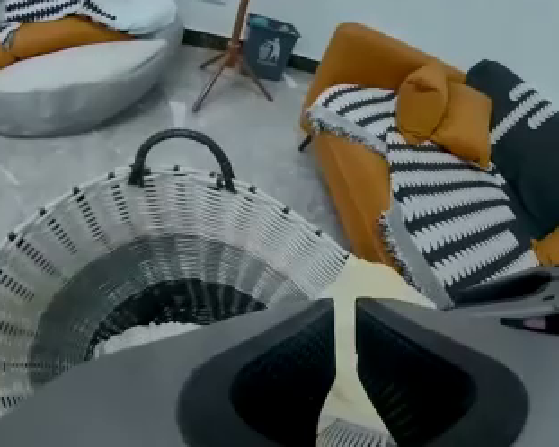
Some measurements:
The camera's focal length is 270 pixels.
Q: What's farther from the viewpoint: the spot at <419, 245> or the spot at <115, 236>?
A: the spot at <419, 245>
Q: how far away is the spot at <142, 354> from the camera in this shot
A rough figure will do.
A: 8 cm
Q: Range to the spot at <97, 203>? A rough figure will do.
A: 30 cm
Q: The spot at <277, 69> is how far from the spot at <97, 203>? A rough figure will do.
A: 123 cm
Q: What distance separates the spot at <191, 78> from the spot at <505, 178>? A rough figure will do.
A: 133 cm
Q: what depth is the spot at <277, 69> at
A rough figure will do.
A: 125 cm
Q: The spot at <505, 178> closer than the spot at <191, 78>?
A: yes
